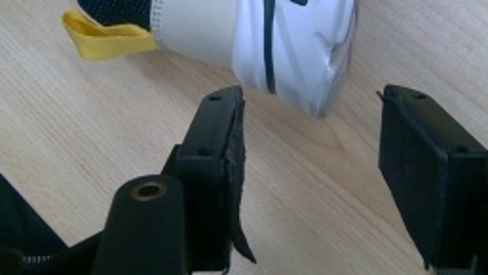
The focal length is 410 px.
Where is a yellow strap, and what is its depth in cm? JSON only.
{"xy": [103, 42], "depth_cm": 15.7}
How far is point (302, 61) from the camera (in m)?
0.122
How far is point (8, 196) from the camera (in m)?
0.226
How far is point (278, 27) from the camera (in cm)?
12.2
